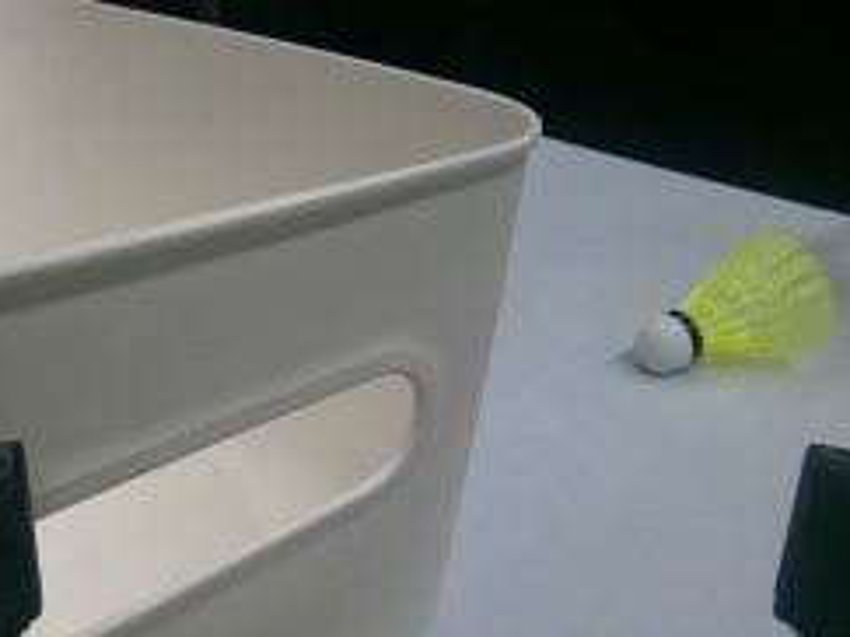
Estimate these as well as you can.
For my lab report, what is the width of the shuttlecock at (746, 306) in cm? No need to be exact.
Approximately 5 cm.

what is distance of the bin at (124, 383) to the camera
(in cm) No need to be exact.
Roughly 11 cm from the viewpoint.

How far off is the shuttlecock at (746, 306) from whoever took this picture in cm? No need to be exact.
Roughly 36 cm.

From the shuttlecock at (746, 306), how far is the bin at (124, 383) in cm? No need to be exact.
Close to 34 cm.

